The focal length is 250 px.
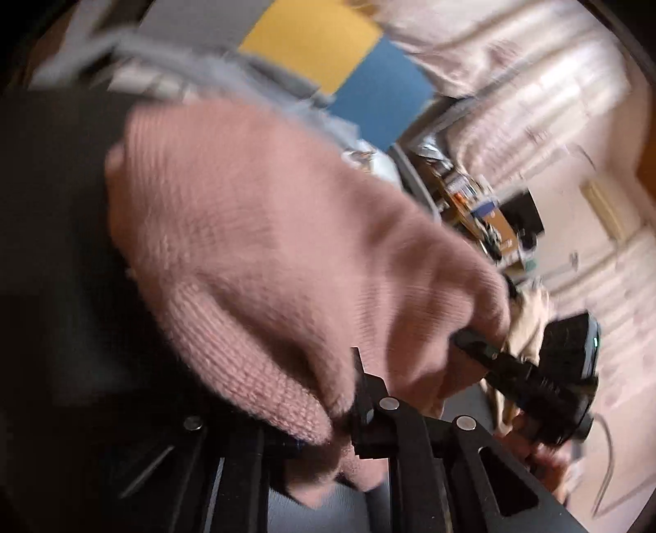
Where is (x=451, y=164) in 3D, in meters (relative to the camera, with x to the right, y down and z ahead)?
(0.724, -0.701, 1.218)

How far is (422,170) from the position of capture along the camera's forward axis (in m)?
1.273

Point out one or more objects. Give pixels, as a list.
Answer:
- pink knitted sweater (263, 230)

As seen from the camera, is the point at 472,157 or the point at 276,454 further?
the point at 472,157

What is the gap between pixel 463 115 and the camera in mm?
964

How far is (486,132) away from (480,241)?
0.745m

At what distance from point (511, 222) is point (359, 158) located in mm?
2257

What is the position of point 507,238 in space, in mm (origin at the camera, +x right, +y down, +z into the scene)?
(1647, -430, 1841)

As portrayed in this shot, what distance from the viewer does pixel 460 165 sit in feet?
4.015

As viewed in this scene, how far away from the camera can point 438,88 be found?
0.822m

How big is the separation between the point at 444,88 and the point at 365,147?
1.908ft

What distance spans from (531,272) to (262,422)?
3394 mm

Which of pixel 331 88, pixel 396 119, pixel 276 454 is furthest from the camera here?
pixel 396 119

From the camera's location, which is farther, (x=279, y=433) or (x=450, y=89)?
(x=450, y=89)

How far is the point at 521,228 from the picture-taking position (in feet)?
6.742

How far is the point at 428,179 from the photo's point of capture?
1.257 meters

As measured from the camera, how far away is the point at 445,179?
1.256 metres

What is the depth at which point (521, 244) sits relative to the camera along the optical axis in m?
2.061
